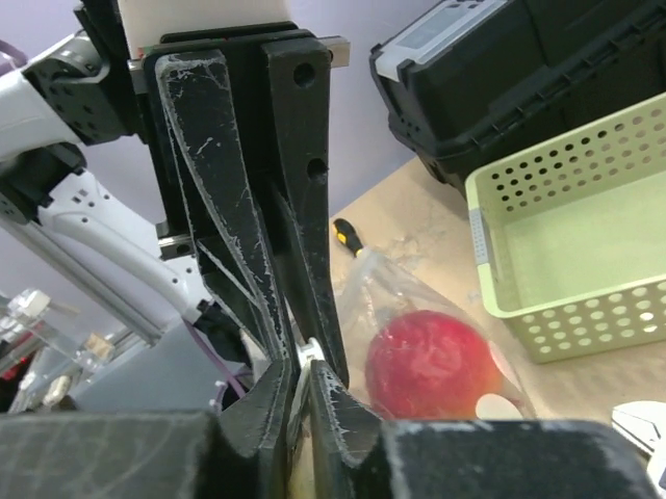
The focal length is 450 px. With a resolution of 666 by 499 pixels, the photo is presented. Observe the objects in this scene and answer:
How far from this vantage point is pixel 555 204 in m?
0.512

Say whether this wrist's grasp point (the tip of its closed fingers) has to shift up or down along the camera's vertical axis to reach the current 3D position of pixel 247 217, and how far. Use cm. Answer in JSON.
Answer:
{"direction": "up", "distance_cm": 4.8}

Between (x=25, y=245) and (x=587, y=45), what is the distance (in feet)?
2.675

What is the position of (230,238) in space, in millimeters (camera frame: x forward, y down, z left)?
(149, -4, 34)

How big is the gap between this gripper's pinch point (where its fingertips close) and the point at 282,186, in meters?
0.060

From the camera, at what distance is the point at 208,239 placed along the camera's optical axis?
0.186 m

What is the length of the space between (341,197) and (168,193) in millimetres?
618

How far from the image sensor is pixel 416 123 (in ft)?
1.760

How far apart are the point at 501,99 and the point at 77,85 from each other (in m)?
0.404

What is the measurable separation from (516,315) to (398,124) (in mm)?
349

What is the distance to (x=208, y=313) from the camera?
0.472m

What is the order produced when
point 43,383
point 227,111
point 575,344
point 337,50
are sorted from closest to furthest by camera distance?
point 227,111 → point 337,50 → point 575,344 → point 43,383

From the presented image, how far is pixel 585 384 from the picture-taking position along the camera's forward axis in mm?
369

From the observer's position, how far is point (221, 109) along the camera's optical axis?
138 mm

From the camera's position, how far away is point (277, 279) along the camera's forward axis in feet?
0.513

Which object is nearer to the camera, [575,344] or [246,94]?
[246,94]

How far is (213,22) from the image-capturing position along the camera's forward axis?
0.142m

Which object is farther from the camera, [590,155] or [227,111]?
[590,155]

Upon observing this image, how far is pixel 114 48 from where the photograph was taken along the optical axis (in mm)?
233

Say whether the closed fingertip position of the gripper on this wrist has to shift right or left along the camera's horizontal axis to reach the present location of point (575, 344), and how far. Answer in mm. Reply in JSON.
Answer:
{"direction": "right", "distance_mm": 206}

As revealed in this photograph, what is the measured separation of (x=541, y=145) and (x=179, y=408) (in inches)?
22.49

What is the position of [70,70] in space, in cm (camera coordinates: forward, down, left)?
(25.0, -10.3, 15.1)

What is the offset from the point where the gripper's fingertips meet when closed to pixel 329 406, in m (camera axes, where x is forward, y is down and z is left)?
(-0.050, -0.005, -0.010)

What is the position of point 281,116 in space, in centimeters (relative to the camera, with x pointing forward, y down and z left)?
(14.6, -4.3, 1.7)

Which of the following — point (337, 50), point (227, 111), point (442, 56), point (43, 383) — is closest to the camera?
point (227, 111)

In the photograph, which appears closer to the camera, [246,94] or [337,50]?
[246,94]

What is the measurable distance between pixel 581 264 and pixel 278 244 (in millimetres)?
388
